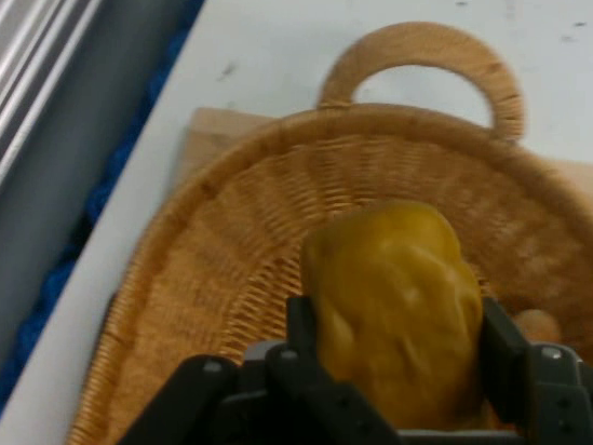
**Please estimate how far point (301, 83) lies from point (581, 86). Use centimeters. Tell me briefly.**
Point (301, 83) and point (581, 86) sit about 19.7 cm from each other.

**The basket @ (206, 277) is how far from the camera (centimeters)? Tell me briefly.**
From where the picture was taken, the basket @ (206, 277) is about 37.7 cm away.

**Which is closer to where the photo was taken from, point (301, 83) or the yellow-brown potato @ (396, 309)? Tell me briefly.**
Between point (301, 83) and the yellow-brown potato @ (396, 309), the lens is nearest to the yellow-brown potato @ (396, 309).

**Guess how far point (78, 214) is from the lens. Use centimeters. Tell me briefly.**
The camera is separated from point (78, 214) by 66.9 cm.

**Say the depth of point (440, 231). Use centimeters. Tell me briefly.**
Seen from the camera, point (440, 231) lies at a depth of 17.3 cm.

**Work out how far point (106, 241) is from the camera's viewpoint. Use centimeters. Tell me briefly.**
The range from the camera to point (106, 241) is 42.9 cm.

